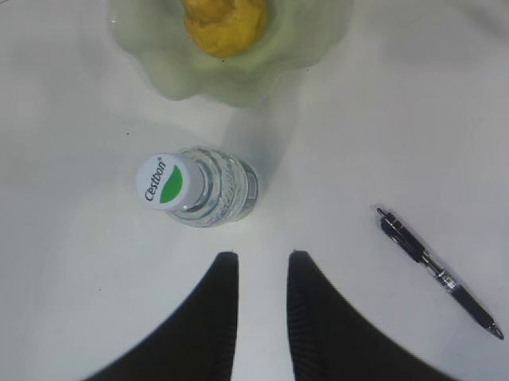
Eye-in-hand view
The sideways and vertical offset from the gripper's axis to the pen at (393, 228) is 11.9 cm to the right and 9.4 cm down.
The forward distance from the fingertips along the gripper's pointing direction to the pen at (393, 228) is 20.9 cm.
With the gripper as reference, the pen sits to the right.
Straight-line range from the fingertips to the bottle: 11.3 cm.
